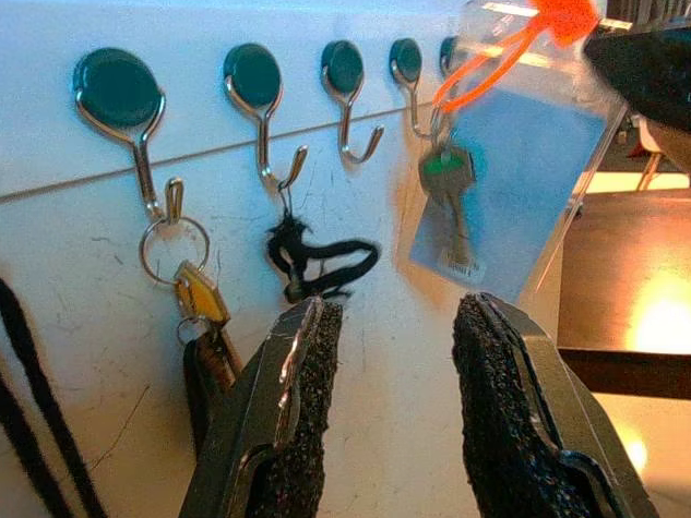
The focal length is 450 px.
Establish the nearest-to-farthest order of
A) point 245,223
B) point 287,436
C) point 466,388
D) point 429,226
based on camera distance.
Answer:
point 287,436 < point 466,388 < point 245,223 < point 429,226

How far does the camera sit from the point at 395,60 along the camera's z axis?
161mm

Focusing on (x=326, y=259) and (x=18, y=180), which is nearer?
(x=18, y=180)

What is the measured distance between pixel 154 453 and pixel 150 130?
0.264 ft

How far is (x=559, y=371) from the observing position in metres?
0.08

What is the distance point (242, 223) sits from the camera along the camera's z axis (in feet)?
0.42

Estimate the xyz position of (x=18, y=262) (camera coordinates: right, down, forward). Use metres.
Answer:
(-0.066, 0.001, 0.089)

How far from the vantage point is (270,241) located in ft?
0.44

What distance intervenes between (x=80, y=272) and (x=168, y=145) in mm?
36

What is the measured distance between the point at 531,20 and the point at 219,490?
16.2cm

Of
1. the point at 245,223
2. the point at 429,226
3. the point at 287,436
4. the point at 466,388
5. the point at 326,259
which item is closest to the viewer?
the point at 287,436

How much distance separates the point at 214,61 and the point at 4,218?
0.06 meters

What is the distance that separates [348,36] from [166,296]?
0.330ft

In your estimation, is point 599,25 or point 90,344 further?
point 599,25

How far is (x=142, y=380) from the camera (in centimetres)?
11.0

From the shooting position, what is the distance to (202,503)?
61mm

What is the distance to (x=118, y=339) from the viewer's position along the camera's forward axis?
4.15 inches

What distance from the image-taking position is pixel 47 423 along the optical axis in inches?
3.75

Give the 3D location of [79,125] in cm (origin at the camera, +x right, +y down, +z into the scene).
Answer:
(-5.6, -2.8, 9.3)

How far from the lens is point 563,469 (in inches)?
2.53

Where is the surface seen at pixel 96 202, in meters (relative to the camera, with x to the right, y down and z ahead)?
(-0.055, -0.013, 0.098)

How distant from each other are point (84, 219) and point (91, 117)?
0.072 feet

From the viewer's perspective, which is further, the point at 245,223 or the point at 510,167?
the point at 510,167
